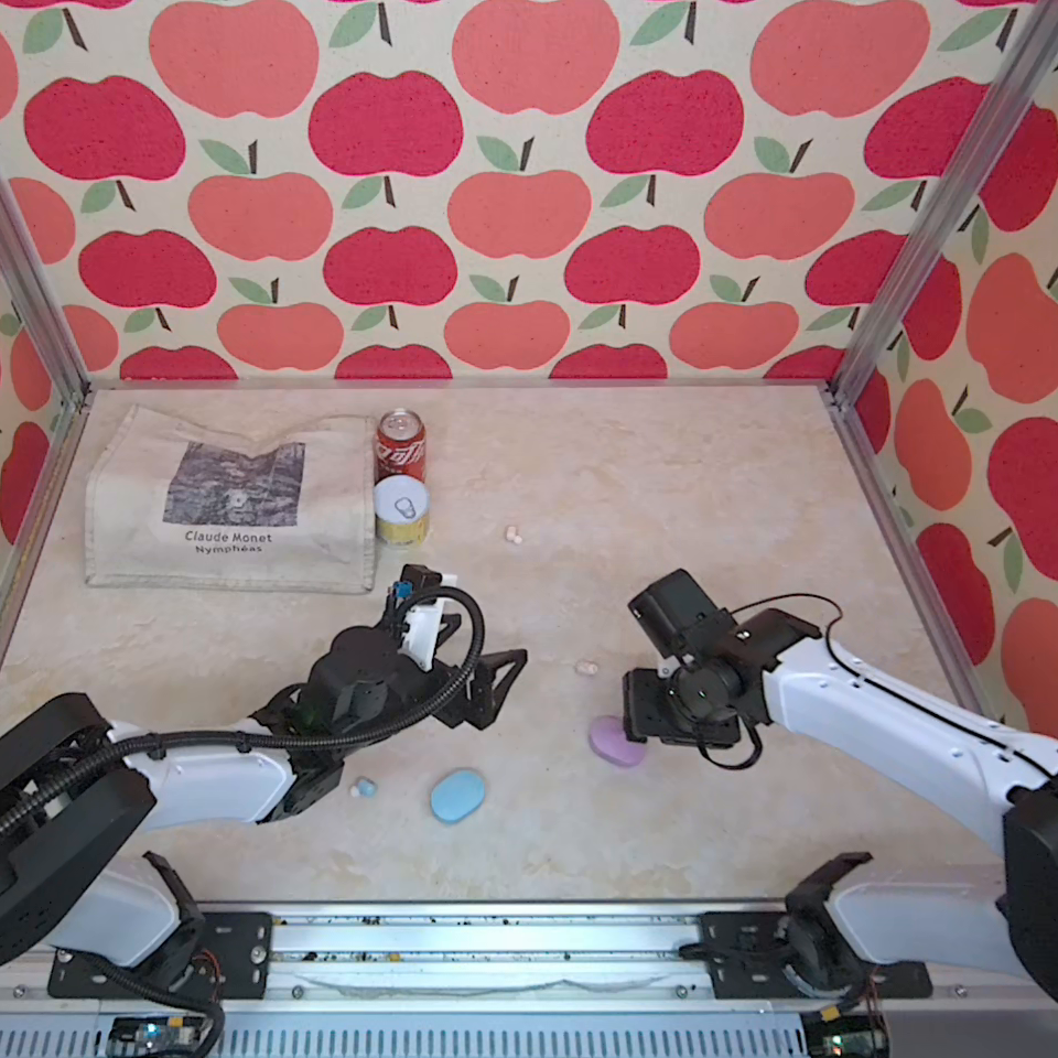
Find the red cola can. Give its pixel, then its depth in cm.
(402, 434), 104.3 cm
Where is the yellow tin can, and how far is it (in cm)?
(400, 503), 102.4 cm
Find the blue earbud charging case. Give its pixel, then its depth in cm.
(459, 794), 83.6 cm
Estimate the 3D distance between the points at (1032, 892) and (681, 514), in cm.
67.2
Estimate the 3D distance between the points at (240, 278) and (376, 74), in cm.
34.7
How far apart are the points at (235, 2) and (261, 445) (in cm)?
54.5
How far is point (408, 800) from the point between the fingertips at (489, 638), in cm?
19.4
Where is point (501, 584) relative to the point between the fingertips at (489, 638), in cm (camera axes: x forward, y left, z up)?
19.3, -3.3, 2.6
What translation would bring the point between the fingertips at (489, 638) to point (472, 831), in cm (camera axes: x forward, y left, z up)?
-0.3, 1.8, -19.7
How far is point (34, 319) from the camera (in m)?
1.154
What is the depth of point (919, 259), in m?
1.077
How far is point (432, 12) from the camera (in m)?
0.891
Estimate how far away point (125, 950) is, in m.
0.613
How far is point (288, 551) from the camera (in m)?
1.001
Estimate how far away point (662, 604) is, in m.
0.713
